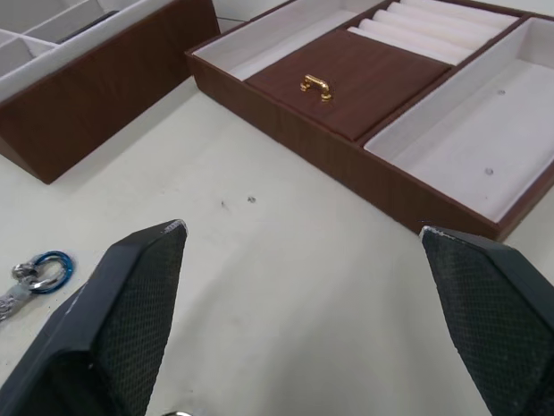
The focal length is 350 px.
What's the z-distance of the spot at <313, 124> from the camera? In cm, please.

The spot at <313, 124> lies at roughly 16.3 cm from the camera.

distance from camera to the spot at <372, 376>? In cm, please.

The camera sees the spot at <372, 376> at a depth of 11.5 cm.

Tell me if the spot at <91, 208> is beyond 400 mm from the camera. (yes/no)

no

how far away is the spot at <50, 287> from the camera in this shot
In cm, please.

The camera sees the spot at <50, 287> at a depth of 15.6 cm.

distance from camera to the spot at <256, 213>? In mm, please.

Measured from the camera, the spot at <256, 213> is 167 mm away.

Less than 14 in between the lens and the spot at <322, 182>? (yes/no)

yes

